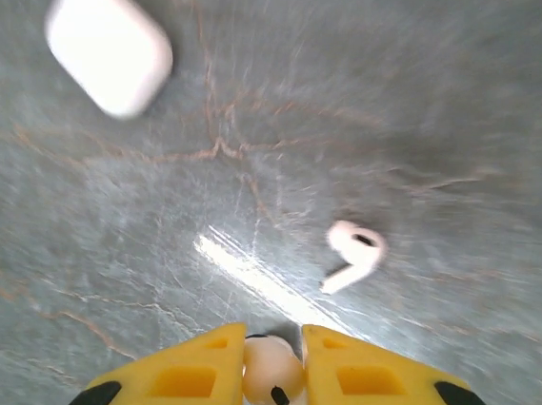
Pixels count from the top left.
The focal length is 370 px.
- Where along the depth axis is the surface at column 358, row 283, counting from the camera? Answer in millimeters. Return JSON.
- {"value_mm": 154}
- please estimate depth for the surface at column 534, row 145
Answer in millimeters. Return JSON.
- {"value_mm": 125}
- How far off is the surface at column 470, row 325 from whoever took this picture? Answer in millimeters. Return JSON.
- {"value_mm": 141}
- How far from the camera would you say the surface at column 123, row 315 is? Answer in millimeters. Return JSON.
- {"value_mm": 201}
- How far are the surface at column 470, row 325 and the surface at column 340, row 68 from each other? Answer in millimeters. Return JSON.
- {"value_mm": 111}
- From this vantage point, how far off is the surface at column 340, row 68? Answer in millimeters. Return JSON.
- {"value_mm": 144}
